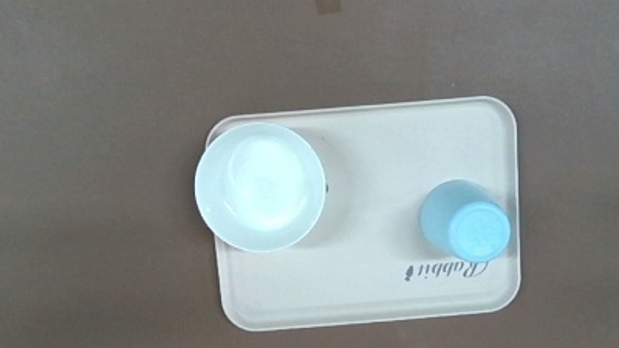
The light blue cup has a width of 6.1 cm.
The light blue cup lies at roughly 51.5 cm from the camera.
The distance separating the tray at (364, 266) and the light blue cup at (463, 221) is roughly 13.3 cm.
